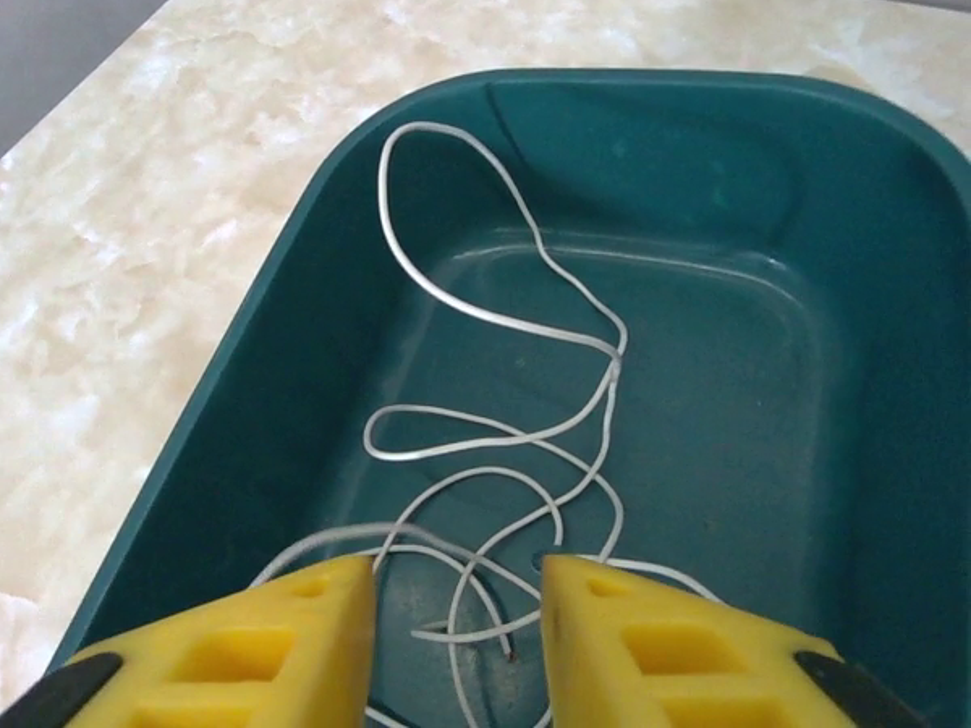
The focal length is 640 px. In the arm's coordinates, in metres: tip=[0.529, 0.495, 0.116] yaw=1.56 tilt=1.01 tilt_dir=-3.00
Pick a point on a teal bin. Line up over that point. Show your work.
Teal bin: at (767, 225)
Where the gripper would land: (540, 649)
Gap right in the image: about 0.079 m
Gap up in the image: about 0.107 m
Image right, in the arm's axes = (cos(yaw), sin(yaw)) = (cos(1.56), sin(1.56)) = (0.011, 1.000)
Image up, in the arm's axes = (-sin(yaw), cos(yaw)) = (-1.000, 0.011)
Move = gap right * image right + gap up * image up = 0.079 * (0.011, 1.000) + 0.107 * (-1.000, 0.011) = (-0.106, 0.080) m
Goal = tip + move = (0.529, 0.495) + (-0.106, 0.080) = (0.423, 0.575) m
Distance to move = sqrt((-0.106)^2 + 0.080^2) = 0.133 m
Lined up before moving (within 0.02 m)? 0.133 >= 0.02, so no
